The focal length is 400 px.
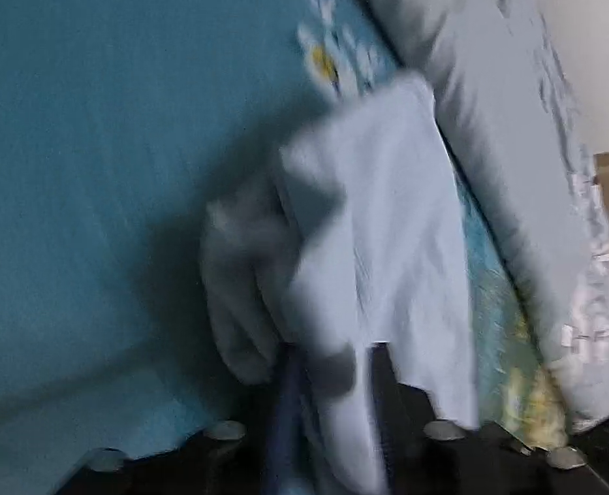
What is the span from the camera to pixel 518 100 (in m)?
0.458

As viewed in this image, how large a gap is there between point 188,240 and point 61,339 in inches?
2.59

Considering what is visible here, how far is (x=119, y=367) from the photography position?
13.1 centimetres

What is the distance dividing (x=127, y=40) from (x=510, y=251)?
0.419 metres

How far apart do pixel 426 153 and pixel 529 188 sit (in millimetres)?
286

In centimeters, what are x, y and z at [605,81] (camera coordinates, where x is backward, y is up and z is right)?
(-125.0, 71.2, 127.3)

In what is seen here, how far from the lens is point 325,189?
0.148 metres

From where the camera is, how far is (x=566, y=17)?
1151mm

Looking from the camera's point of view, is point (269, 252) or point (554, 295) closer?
point (269, 252)

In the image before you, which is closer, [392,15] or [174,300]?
[174,300]

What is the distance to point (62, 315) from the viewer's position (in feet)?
0.390

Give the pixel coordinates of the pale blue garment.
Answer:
[374, 245]

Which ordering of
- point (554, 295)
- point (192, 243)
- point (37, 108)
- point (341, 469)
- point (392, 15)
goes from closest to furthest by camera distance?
1. point (37, 108)
2. point (341, 469)
3. point (192, 243)
4. point (392, 15)
5. point (554, 295)

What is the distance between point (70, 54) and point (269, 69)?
0.109 m

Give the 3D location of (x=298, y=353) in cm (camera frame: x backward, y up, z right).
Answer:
(-12.7, -3.4, -0.2)

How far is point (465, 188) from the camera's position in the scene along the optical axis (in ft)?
1.213

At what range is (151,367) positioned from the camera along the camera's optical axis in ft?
0.461

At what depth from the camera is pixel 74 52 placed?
126mm
